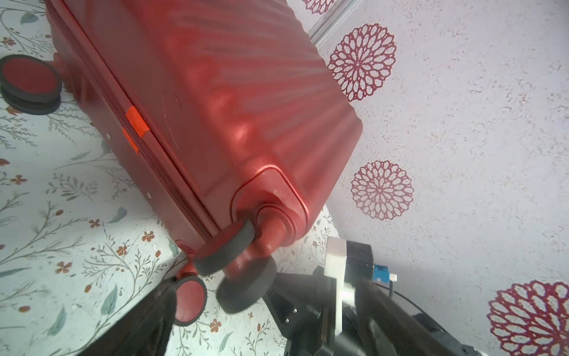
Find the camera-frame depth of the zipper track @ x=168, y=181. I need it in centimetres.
20.2
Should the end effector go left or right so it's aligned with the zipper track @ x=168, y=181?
left
